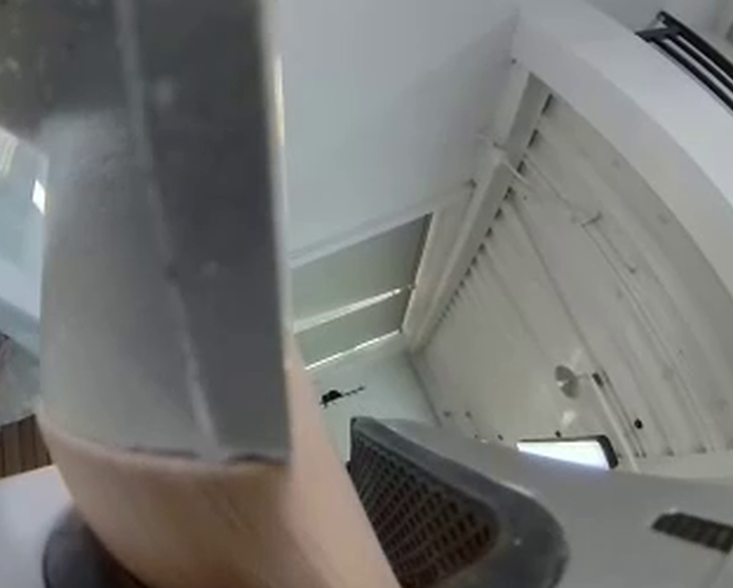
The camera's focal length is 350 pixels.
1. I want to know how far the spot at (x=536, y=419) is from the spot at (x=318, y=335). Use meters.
2.408m
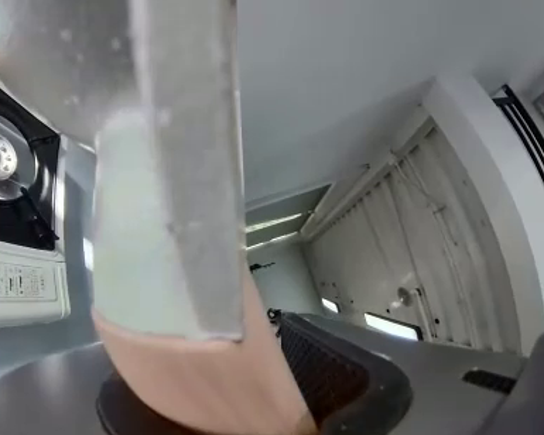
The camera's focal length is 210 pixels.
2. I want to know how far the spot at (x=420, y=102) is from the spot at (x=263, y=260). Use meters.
4.422m
